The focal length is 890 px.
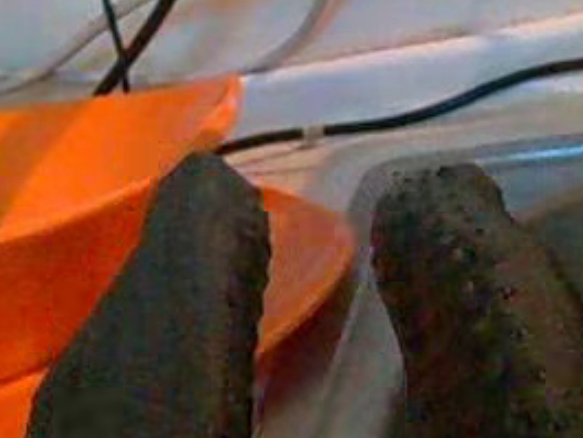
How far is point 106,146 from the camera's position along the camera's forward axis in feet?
1.166

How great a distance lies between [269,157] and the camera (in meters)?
0.439

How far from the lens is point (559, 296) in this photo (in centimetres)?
7.6

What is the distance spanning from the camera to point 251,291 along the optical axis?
8.3 cm

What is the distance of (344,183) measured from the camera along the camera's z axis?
38.4cm

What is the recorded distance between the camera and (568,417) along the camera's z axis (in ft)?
0.215

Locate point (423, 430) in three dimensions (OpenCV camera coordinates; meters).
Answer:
(0.013, 0.020, 0.088)

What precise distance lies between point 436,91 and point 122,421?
38.3 centimetres

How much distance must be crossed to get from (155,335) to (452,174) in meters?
0.043

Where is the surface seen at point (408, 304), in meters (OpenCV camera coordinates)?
(0.012, 0.009, 0.095)

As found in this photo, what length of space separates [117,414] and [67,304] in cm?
19.8

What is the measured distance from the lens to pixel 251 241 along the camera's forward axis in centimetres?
9.0

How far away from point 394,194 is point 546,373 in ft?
0.128

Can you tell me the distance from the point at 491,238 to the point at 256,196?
0.028 metres

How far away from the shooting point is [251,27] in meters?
0.447

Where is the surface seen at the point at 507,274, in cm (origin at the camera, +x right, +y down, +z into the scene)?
(1.9, 0.5, 7.8)

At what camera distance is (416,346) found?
0.092 metres
